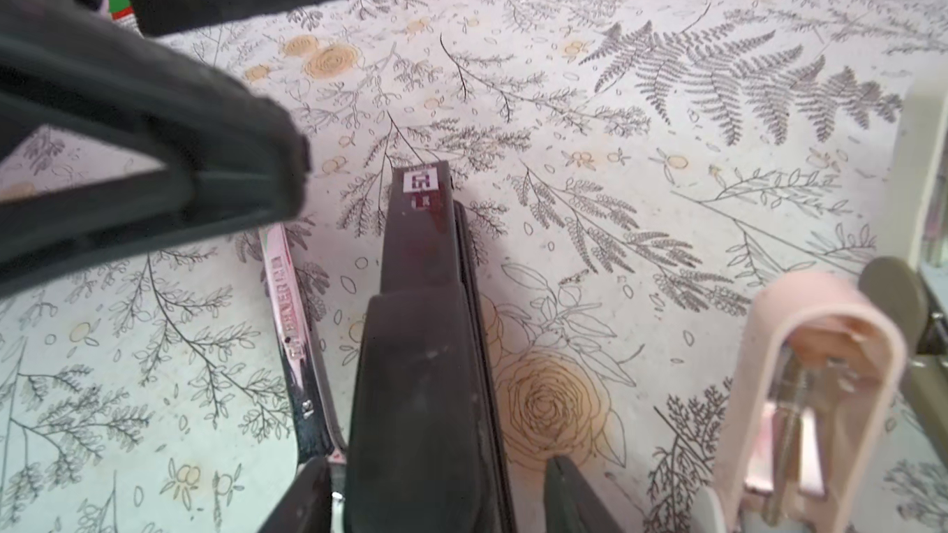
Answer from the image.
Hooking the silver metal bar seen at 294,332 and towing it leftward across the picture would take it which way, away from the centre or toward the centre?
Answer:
away from the centre
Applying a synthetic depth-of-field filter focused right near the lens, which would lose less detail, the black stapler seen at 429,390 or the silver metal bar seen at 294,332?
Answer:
the black stapler
